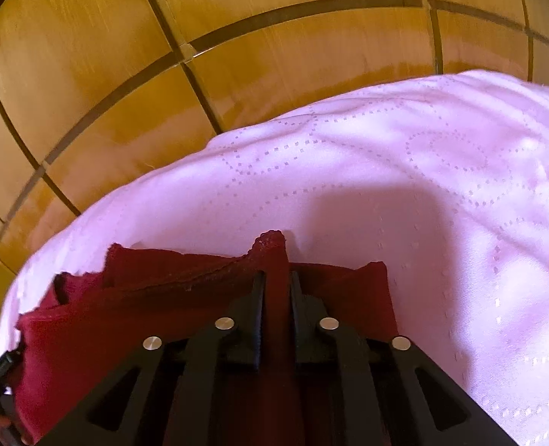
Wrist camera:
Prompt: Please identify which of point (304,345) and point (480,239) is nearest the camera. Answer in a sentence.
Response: Between point (480,239) and point (304,345), the nearer to the camera turns out to be point (304,345).

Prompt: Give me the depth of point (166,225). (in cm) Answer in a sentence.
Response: From the lens, point (166,225) is about 19.5 centimetres away.

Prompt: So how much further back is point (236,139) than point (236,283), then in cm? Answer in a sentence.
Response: The additional distance from the camera to point (236,139), beyond point (236,283), is 11.5 centimetres.

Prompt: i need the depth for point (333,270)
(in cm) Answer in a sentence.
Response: The z-distance from the camera to point (333,270) is 12.1 centimetres.

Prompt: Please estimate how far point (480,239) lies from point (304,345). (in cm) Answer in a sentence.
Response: distance from point (480,239) to point (304,345) is roughly 11.1 centimetres

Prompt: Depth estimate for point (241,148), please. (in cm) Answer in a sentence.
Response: From the viewpoint of this photo, point (241,148) is 21.4 centimetres away.

